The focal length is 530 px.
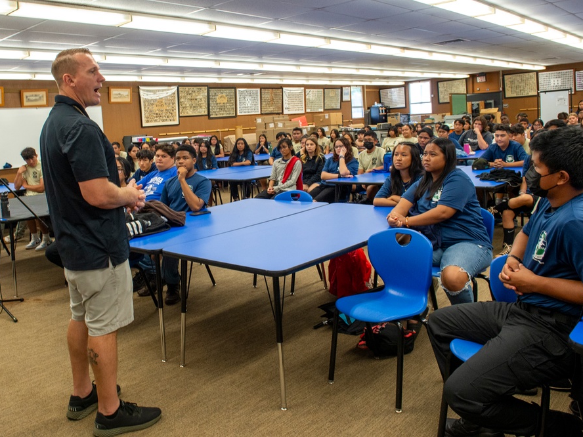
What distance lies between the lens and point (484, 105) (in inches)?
666

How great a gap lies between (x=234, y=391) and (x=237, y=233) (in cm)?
100

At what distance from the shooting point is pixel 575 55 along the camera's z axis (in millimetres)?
14976

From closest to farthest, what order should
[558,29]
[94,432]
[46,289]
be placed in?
[94,432] → [46,289] → [558,29]

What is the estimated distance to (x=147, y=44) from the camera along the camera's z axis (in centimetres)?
786

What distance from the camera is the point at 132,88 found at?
1315cm

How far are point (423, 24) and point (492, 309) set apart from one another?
6779 mm

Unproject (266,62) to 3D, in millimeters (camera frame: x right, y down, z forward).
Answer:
(-509, -3229, 11010)

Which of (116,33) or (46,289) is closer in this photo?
(46,289)

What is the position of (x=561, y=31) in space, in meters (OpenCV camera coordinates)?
(5.11, -3.54, 10.20)

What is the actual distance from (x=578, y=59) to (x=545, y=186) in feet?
56.1

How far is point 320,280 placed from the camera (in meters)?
4.62

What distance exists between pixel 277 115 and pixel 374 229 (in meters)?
14.0

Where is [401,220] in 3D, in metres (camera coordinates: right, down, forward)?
(0.68, 0.01, 3.33)

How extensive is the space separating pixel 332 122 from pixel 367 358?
13.7 m

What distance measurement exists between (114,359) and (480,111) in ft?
50.8

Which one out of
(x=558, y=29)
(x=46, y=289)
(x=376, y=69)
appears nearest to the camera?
(x=46, y=289)

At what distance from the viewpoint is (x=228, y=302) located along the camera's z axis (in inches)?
165

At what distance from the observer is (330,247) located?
2.86 metres

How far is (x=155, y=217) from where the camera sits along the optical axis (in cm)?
354

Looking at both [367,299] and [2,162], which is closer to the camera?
[367,299]

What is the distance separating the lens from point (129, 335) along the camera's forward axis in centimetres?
361

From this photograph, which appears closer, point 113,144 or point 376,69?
point 113,144
